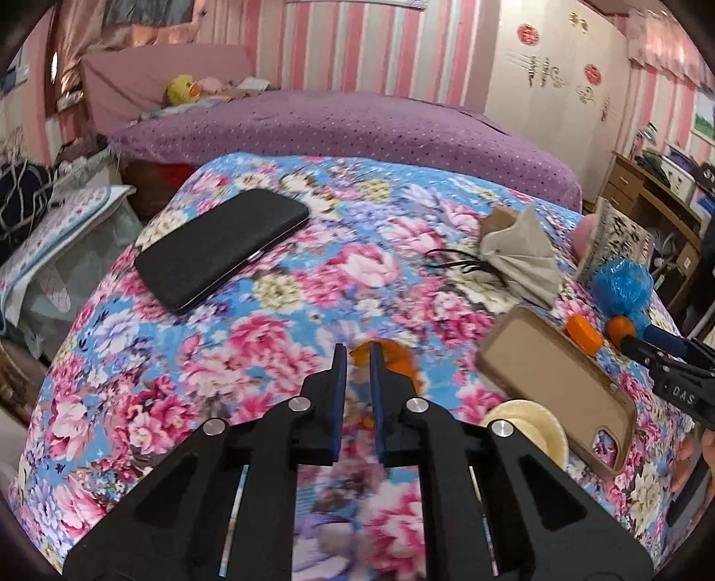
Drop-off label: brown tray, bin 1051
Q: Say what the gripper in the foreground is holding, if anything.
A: Nothing; its jaws are open
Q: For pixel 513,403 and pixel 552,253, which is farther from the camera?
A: pixel 552,253
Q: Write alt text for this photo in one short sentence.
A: A robot gripper reaches over a bright floral cloth scattered with small items, with a purple-covered bed behind.
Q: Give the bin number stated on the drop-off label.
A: Bin 1051
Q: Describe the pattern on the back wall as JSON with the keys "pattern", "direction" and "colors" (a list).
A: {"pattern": "stripes", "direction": "vertical", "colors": ["pink", "white"]}
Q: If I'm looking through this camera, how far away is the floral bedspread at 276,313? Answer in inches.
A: 6.6
